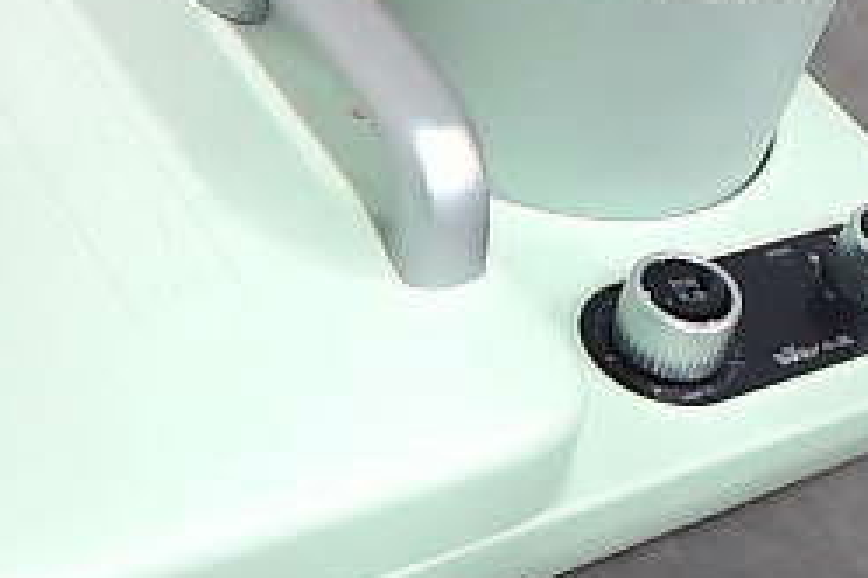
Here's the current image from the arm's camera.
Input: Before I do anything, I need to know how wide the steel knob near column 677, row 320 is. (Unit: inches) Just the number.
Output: 1.3
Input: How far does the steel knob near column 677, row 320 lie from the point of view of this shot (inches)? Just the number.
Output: 16.8
